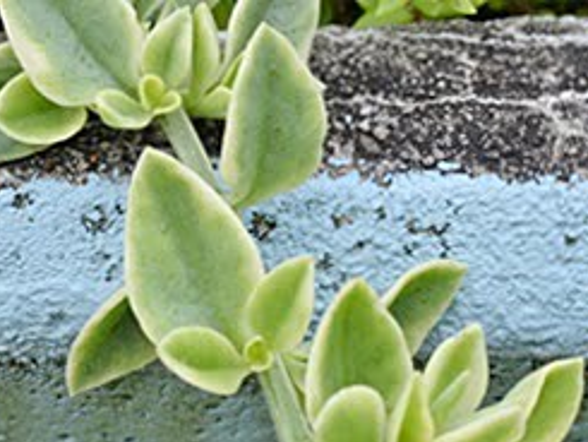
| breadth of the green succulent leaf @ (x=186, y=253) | 0.012 metres. |
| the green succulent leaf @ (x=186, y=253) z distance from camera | 0.272 metres. |
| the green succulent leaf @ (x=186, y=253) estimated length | 0.019 metres. |
